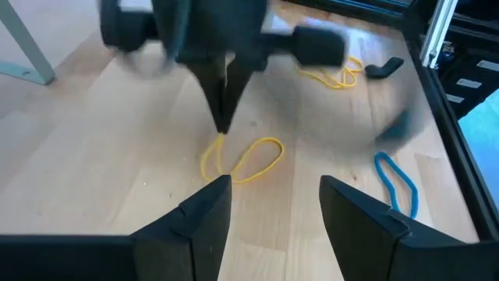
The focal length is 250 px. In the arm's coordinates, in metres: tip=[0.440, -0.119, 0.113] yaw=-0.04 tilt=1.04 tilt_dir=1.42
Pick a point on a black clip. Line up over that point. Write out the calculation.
Black clip: pixel (383, 68)
Where the gripper would land: (238, 257)
Gap right in the image ≈ 0.201 m
Gap up in the image ≈ 0.259 m
Image right, in the arm's axes = (cos(yaw), sin(yaw)) = (cos(-0.04), sin(-0.04)) = (0.999, -0.040)
Image up, in the arm's axes = (-sin(yaw), cos(yaw)) = (0.040, 0.999)
Move = gap right × image right + gap up × image up = 0.201 × (0.999, -0.040) + 0.259 × (0.040, 0.999) = (0.211, 0.251) m
Target = tip + move = (0.440, -0.119) + (0.211, 0.251) = (0.651, 0.132) m
Length of the move = √(0.211² + 0.251²) = 0.328 m
Lined up to begin with (within 0.02 m)? 0.328 ≥ 0.02, so no
